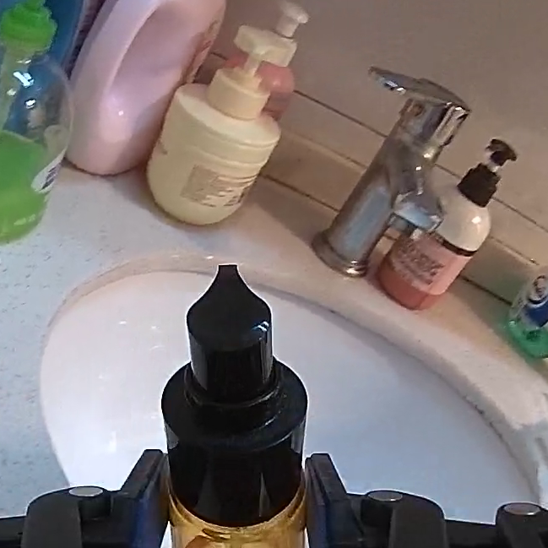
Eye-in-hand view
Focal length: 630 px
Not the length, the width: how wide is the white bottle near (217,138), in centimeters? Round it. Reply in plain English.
The width of the white bottle near (217,138) is 7 centimetres.
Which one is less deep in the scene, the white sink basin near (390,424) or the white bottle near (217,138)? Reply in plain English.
In the comparison between the white sink basin near (390,424) and the white bottle near (217,138), the closer to the camera is the white bottle.
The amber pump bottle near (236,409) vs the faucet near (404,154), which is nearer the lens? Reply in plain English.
Looking at the amber pump bottle near (236,409) and the faucet near (404,154), the camera sits closer to the amber pump bottle.
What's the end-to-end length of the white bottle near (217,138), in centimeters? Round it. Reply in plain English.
Judging from the image, the white bottle near (217,138) is about 13 centimetres long.
